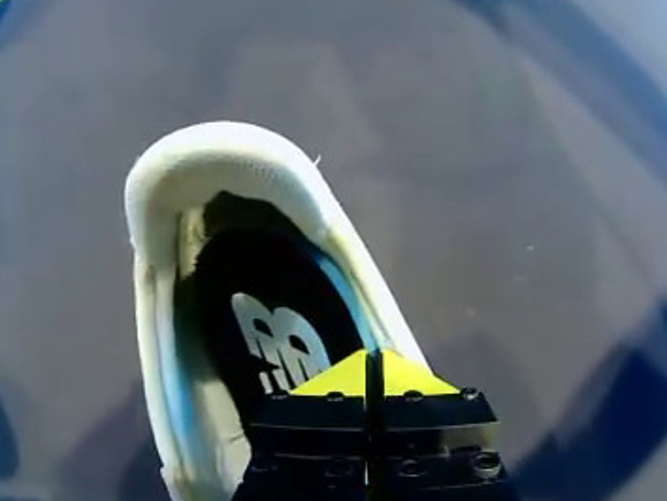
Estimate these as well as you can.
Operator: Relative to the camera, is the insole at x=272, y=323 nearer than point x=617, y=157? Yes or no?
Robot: yes
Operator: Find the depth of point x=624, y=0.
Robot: 0.263 m
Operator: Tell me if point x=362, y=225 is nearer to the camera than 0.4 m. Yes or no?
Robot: yes
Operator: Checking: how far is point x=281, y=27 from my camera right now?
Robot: 0.215 m
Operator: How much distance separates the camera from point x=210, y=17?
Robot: 0.212 m
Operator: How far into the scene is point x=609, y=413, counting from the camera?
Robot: 0.194 m
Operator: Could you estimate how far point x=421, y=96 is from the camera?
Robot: 0.216 m
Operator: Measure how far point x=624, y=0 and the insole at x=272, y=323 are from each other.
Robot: 0.437 m
